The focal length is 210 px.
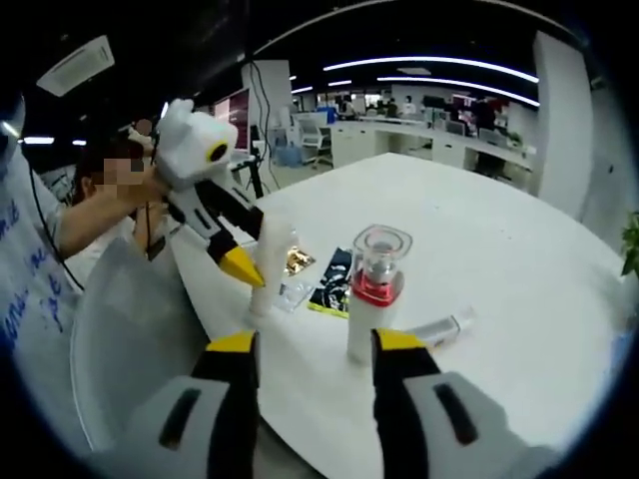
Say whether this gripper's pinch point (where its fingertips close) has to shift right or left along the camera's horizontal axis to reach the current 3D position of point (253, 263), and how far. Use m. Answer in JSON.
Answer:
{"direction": "left", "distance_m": 0.074}

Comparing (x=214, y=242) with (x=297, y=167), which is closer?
(x=214, y=242)

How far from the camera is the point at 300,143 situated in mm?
3349

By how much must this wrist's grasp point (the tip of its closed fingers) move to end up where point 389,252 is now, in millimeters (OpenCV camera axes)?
(38, -46, 9)

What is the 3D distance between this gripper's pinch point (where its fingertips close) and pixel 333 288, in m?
0.195

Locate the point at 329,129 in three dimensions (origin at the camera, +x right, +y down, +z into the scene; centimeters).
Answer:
(19.9, -175.5, 304.3)

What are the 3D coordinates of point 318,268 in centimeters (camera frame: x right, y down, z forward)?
(0.1, 5.3, 36.5)

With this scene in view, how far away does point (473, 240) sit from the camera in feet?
1.235

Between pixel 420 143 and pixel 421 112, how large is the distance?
45.80 inches

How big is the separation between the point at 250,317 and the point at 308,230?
9.70 inches

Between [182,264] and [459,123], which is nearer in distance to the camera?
[182,264]

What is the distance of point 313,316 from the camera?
0.931ft

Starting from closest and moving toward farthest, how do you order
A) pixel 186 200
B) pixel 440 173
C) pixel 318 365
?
pixel 186 200, pixel 318 365, pixel 440 173

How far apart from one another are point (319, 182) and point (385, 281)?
0.632 metres

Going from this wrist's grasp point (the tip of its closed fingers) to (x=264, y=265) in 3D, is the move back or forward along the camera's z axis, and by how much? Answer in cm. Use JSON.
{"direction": "forward", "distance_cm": 6.7}

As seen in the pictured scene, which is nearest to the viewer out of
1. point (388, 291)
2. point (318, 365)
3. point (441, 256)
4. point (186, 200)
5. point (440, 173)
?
point (388, 291)

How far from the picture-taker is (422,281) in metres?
0.310

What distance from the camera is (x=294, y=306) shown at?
299 millimetres

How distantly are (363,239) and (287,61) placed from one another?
545.4 centimetres

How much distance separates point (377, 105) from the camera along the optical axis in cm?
446.2

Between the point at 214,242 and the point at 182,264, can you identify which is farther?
the point at 182,264

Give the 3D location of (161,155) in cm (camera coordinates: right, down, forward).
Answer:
(-14.7, -7.9, 14.6)

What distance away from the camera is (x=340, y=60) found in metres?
3.914

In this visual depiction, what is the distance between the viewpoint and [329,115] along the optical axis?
326.4 cm

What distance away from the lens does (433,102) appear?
12.363ft

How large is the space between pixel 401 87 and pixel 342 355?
6.100 metres

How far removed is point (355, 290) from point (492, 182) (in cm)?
97.8
